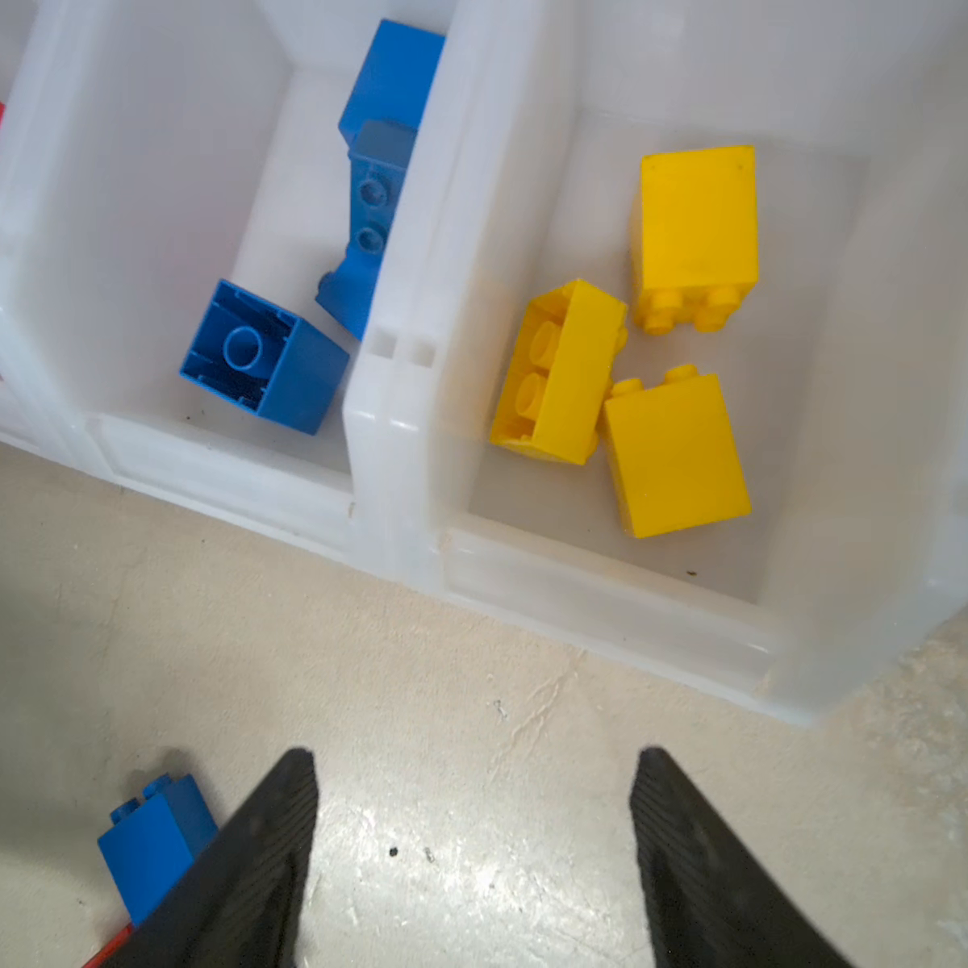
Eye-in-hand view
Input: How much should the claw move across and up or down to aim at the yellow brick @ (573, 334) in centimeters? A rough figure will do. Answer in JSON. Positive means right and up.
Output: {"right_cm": 3, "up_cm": 5}
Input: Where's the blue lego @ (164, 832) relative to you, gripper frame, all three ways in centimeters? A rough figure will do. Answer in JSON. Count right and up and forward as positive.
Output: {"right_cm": -11, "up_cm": -11, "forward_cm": 6}
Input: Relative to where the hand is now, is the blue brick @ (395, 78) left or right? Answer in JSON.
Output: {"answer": "left"}
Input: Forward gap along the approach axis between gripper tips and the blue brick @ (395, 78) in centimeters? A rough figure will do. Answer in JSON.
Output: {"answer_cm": 16}
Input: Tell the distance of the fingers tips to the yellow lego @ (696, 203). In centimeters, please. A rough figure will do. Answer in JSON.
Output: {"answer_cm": 16}
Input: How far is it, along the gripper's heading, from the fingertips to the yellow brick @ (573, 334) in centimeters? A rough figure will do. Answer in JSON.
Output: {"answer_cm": 10}
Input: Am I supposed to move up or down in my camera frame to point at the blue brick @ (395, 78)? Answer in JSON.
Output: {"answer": "up"}
